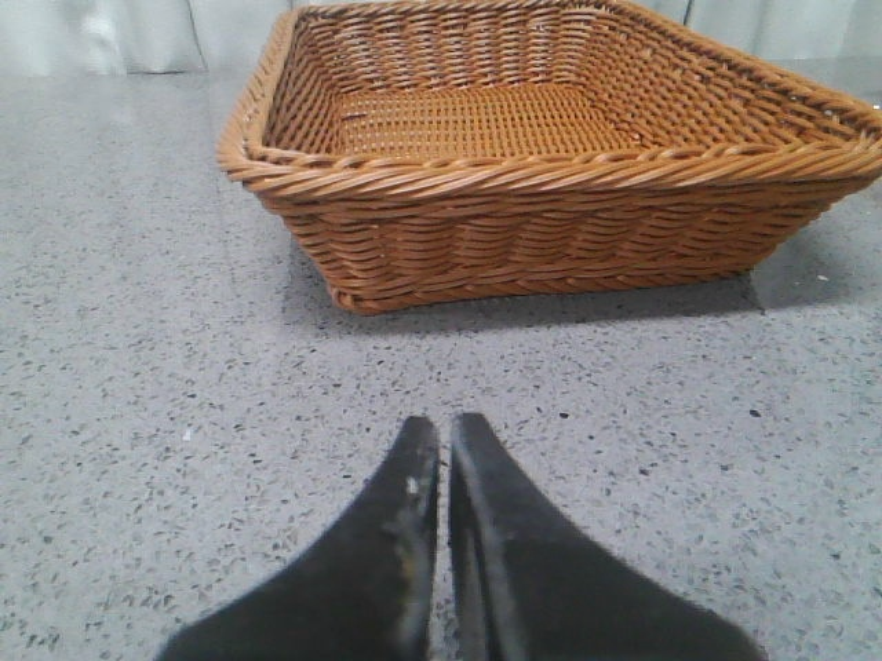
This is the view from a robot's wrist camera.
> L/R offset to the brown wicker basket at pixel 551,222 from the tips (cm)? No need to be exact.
4 cm to the right
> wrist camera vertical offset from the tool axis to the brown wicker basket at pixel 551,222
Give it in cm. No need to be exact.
2 cm up
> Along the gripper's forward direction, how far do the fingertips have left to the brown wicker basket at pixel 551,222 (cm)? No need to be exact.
12 cm
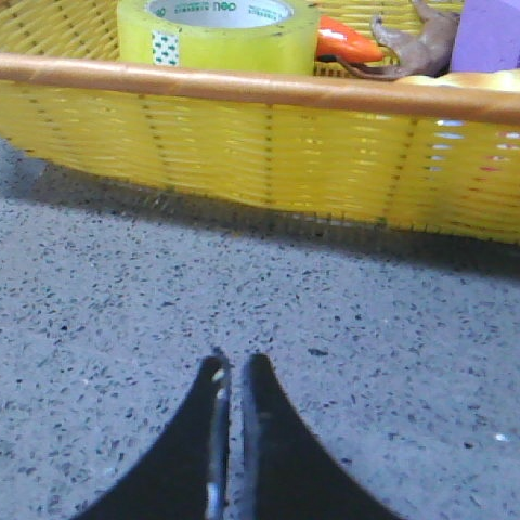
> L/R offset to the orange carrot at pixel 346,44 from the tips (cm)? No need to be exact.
8 cm to the right
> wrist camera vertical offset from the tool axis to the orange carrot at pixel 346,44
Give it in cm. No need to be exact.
7 cm up
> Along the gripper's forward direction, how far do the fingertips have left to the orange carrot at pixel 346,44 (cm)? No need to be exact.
26 cm
